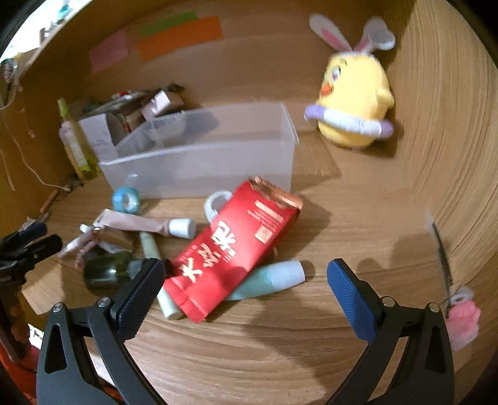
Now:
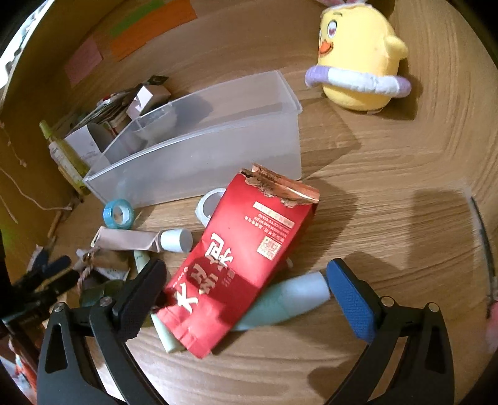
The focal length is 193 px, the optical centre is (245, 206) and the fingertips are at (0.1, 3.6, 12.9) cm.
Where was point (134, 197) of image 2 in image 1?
[141, 189]
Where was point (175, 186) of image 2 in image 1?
[181, 186]
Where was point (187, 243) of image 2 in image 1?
[192, 231]
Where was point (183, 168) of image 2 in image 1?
[190, 172]
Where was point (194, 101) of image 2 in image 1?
[205, 115]
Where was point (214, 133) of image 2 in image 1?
[221, 148]
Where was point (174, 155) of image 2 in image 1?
[183, 160]
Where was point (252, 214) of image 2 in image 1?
[253, 209]
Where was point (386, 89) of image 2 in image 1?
[369, 132]
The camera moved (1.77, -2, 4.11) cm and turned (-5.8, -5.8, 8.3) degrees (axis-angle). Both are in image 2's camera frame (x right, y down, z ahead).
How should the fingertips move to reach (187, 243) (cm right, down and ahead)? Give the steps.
Same point in image 1: (192, 231)
Lens distortion: small
Without the rotation = (192, 231) rotated by (5.8, 5.8, -8.3) degrees = (215, 217)
Shift in x = 215 − 187 = 28 px
Pixels from centre = 215 − 245 = -30 px
Depth = (focal length × move right − pixels from centre × move ahead) / shift = (193 × 1.77 − (-30) × 4.11) / 28 = (341.61 − (-123.3)) / 28 = 464.91 / 28 = 16.6 cm
Right of the camera ≈ -5.2 cm
Down from the camera ≈ 3.3 cm
Offset = (right, down, depth) − fingertips = (-5.2, 3.3, 16.6) − (0.1, 3.6, 12.9) = (-5.3, -0.3, 3.7) cm
Between the fingers? no
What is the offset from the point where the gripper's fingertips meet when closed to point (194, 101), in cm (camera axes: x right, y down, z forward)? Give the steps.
Same point in image 1: (205, 115)
Lens distortion: too large to triangulate
Depth by eye ≈ 25.8 cm
Right of the camera ≈ -7.8 cm
Down from the camera ≈ -16.3 cm
Offset = (right, down, depth) − fingertips = (-7.8, -16.3, 25.8) − (0.1, 3.6, 12.9) = (-7.9, -19.9, 12.9) cm
Between the fingers? no
